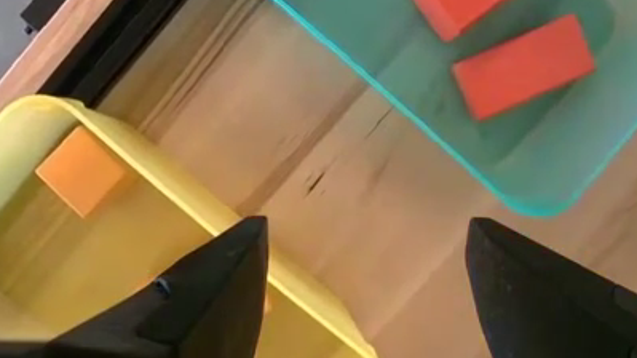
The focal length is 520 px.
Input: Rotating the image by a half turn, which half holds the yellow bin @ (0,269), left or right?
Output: right
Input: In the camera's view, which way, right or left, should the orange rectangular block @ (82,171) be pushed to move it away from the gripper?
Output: left
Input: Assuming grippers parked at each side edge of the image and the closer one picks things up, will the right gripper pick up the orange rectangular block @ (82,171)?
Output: no
